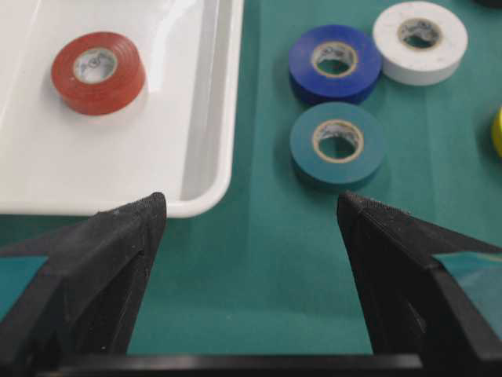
check: width of the blue roll near (332, 42) < 3.5 centimetres?
No

Determine the physical width of the teal tape roll near (339, 121). Roughly is fine. Write numbers in words.
Seven centimetres

Distance of the blue roll near (332, 42) relative to the teal tape roll near (339, 121)? Roughly is fine. Write numbers in words.
Eight centimetres

How far away does the blue roll near (332, 42) sit from the point where this was shot? Roughly is fine. Write numbers in words.
Forty-two centimetres

